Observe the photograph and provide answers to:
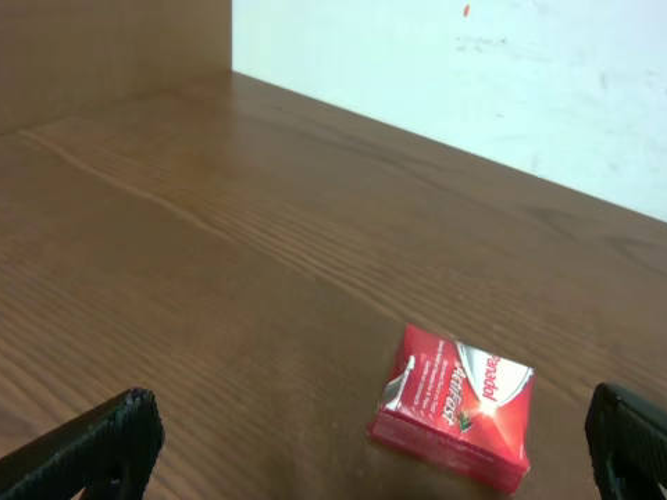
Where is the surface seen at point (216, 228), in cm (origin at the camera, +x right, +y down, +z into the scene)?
(-10.3, -1.9, 40.5)

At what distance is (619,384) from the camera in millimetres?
313

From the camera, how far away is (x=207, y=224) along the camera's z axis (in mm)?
409

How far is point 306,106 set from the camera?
0.656 metres

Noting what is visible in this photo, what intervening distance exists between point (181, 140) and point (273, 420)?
14.64 inches

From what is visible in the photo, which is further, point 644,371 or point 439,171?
point 439,171

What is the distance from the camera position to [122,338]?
0.301 meters

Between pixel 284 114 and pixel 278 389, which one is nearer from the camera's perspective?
pixel 278 389

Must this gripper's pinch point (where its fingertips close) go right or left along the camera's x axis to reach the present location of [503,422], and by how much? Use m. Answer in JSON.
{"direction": "right", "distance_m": 0.088}

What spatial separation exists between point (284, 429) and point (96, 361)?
0.124m

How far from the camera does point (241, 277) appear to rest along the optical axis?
1.179 ft

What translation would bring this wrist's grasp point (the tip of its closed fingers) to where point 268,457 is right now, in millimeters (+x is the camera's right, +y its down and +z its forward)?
(-40, 79, 152)

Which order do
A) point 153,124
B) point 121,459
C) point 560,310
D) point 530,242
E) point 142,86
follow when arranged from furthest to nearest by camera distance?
point 142,86
point 153,124
point 530,242
point 560,310
point 121,459

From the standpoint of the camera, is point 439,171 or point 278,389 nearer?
point 278,389

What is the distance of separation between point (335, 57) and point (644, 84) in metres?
0.381

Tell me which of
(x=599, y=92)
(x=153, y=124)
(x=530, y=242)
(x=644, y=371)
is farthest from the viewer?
(x=153, y=124)

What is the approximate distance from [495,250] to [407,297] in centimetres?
12.2

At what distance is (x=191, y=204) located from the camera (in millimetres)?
430

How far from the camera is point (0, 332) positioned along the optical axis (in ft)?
0.967

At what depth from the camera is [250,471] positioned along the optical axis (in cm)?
24.1

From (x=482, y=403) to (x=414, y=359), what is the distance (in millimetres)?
45

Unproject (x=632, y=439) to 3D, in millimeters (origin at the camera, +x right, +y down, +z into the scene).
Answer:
(53, 34, 76)

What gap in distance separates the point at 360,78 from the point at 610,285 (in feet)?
1.357

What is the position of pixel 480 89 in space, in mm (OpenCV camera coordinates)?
(182, -200, 549)

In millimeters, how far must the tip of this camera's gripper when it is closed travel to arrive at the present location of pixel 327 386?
200

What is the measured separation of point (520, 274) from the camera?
403mm

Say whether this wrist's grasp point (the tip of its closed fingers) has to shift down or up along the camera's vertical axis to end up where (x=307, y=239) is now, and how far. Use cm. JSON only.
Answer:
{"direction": "up", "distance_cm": 4.3}
